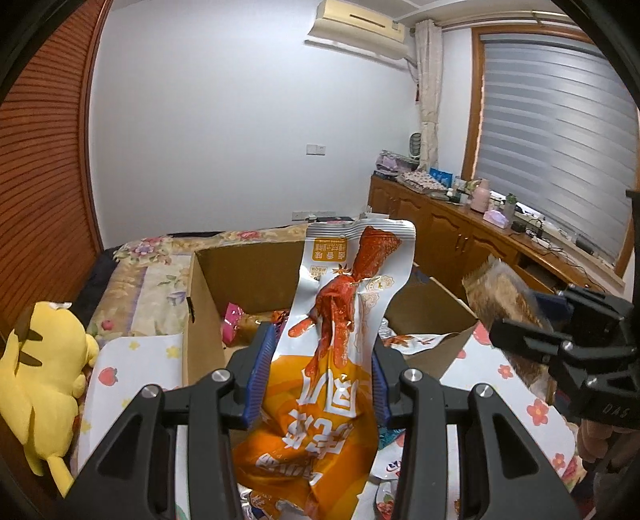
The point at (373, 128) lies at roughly 1.98 m from the camera.
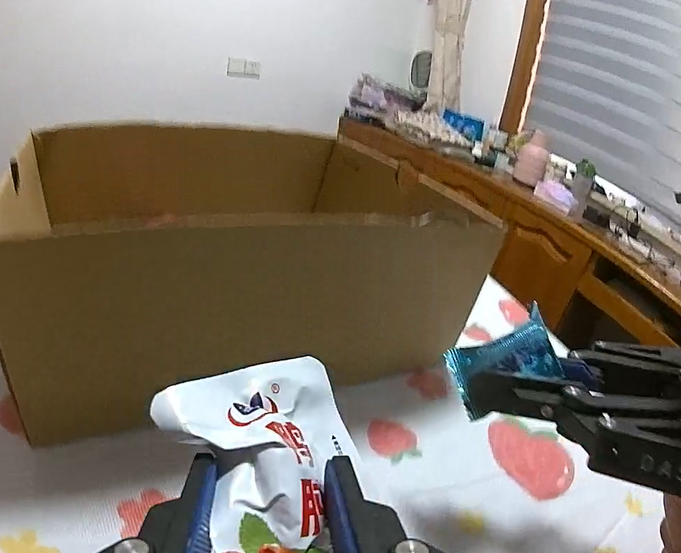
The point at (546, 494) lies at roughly 0.24 m from the camera.
